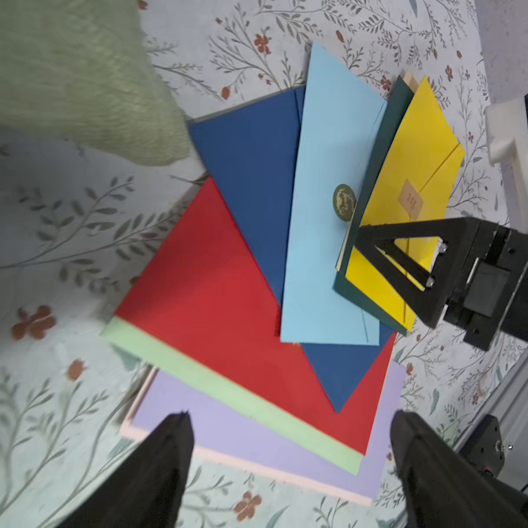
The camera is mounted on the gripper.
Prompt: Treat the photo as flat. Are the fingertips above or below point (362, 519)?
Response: In the photo, the fingertips are above point (362, 519).

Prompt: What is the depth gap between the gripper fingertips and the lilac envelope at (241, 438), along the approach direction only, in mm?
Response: About 60mm along the axis.

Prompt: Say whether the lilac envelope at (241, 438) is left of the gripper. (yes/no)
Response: yes

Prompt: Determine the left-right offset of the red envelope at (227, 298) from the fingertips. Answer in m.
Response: Looks like 0.046m left.

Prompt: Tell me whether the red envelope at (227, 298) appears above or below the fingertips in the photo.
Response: The red envelope at (227, 298) appears above the fingertips in the photo.

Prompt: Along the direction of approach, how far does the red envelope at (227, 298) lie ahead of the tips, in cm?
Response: Around 9.5cm forward.

